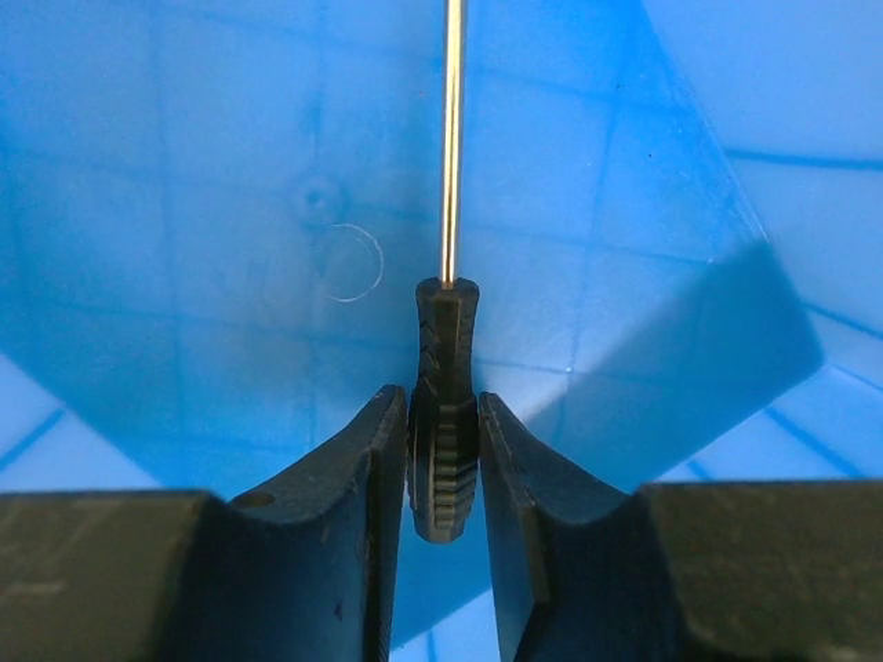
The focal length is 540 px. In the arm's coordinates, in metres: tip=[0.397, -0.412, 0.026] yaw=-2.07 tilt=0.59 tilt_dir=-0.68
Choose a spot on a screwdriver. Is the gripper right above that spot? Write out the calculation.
Screwdriver: at (443, 414)
Going straight down, the gripper lands at: (440, 400)
Error right in the picture ≈ -0.001 m
Error up in the picture ≈ 0.003 m
Picture right, in the arm's axes = (cos(yaw), sin(yaw)) = (cos(-2.07), sin(-2.07)) = (-0.479, -0.878)
Picture up, in the arm's axes = (-sin(yaw), cos(yaw)) = (0.878, -0.479)
Move = error right × picture right + error up × picture up = -0.001 × (-0.479, -0.878) + 0.003 × (0.878, -0.479) = (0.003, -0.001) m
Goal = tip + move = (0.397, -0.412) + (0.003, -0.001) = (0.400, -0.413) m
Distance to move = √(0.003² + (-0.001)²) = 0.003 m
Lined up (within 0.02 m)? 0.003 < 0.02, so yes
